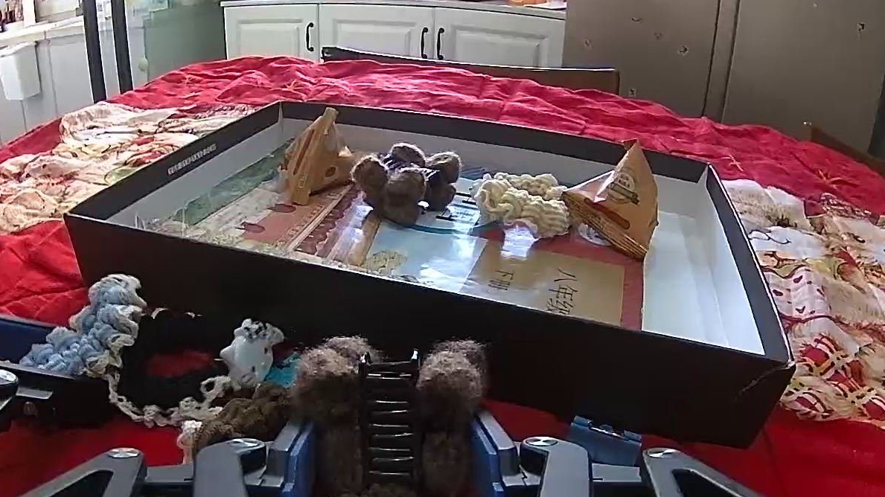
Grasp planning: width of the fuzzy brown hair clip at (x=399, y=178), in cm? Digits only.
5.9
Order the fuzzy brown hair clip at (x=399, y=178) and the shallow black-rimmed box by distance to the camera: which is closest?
shallow black-rimmed box
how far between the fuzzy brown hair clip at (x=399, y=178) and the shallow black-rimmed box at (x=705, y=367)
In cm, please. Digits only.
18.1
